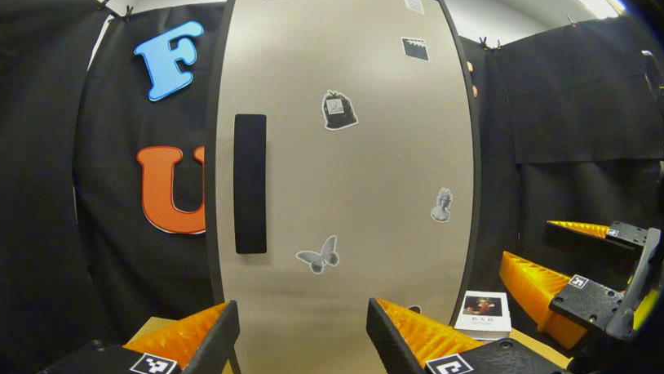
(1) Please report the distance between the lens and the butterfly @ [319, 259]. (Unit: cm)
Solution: 28.7
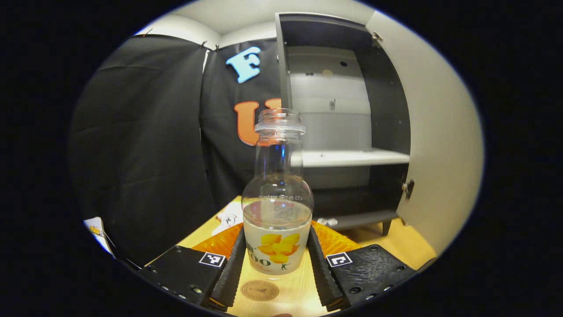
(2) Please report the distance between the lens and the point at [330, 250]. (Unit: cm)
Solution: 7.1
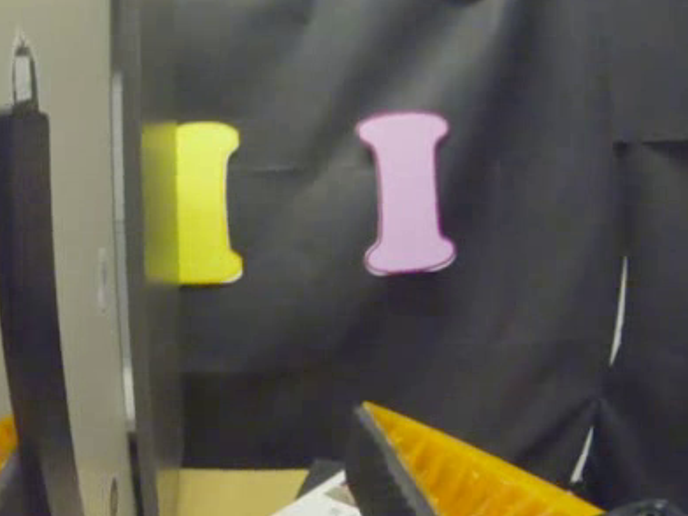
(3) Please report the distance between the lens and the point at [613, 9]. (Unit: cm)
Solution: 84.9
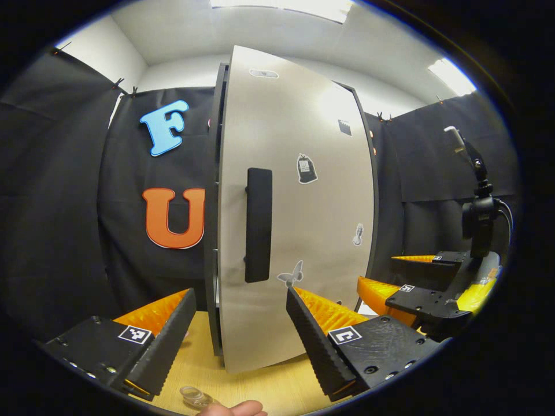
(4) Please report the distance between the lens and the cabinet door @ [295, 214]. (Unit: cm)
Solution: 29.8
